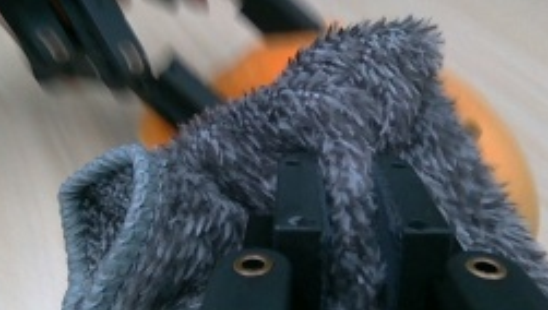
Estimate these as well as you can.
Q1. What margin of depth does the spot at column 184, row 38 have over the spot at column 18, row 40? A rough figure will do.
A1. The spot at column 184, row 38 is farther by 21 centimeters.

Q2. Estimate how far from the lens the spot at column 492, row 245 is. A rough figure will do.
A2. Its depth is about 9 centimeters.

Q3. Could you work out the distance between the spot at column 175, row 51 and the spot at column 184, row 38? A rough figure will do.
A3. Close to 2 centimeters.

Q4. Tell me the distance from the viewpoint to the spot at column 219, row 53. A rough figure will do.
A4. It's roughly 34 centimeters from the lens.

Q5. What's the distance to the spot at column 57, row 267 from the camera position? A rough figure will do.
A5. Roughly 21 centimeters.

Q6. I'd like the distance from the camera to the spot at column 175, row 51. A rough figure will do.
A6. 34 centimeters, roughly.

